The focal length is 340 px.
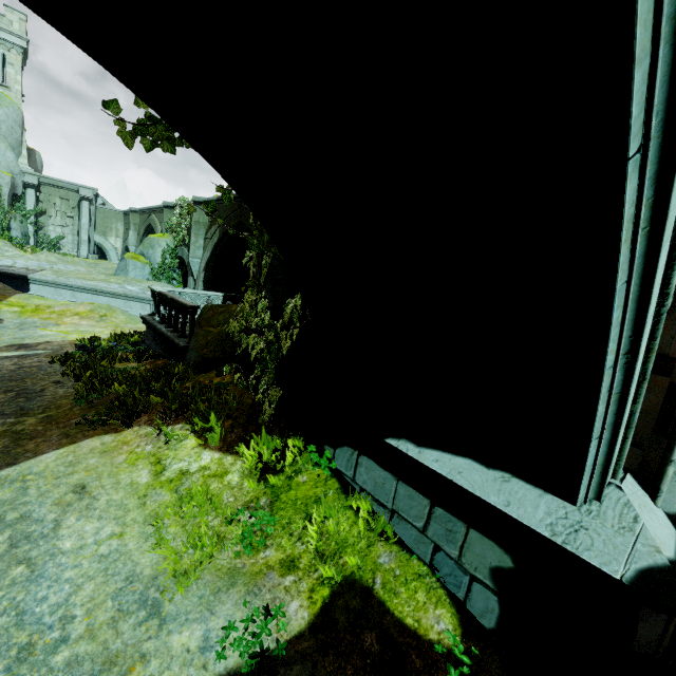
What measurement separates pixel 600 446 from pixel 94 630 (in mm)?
4645

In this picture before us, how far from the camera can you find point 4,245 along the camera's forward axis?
23031mm

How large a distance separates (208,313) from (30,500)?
5326mm

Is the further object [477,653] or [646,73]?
[477,653]

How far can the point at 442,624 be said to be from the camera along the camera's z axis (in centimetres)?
328

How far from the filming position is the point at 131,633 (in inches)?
122

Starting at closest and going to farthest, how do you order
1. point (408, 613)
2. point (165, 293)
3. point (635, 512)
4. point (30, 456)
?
1. point (635, 512)
2. point (408, 613)
3. point (30, 456)
4. point (165, 293)

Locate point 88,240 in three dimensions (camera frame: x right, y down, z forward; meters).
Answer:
(-21.99, -8.60, 29.75)

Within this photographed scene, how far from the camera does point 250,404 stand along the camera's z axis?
5730 millimetres

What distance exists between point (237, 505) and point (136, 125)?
4530mm

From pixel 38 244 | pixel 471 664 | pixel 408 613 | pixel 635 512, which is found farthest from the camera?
pixel 38 244

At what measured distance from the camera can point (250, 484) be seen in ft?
14.9

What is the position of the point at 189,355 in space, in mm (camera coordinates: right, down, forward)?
(-3344, 393, 7617)

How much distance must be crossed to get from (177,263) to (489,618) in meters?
21.3

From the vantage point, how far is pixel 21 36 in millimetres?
24812

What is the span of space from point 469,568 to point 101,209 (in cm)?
3772

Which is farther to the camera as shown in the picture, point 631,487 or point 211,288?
point 211,288

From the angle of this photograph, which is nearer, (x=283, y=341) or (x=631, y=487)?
(x=631, y=487)

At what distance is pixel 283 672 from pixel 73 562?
2.46m

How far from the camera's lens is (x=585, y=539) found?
272cm

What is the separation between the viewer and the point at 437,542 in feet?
12.2

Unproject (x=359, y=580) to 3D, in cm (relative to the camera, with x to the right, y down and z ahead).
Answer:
(23, 258, 360)

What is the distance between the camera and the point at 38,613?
3.14 metres
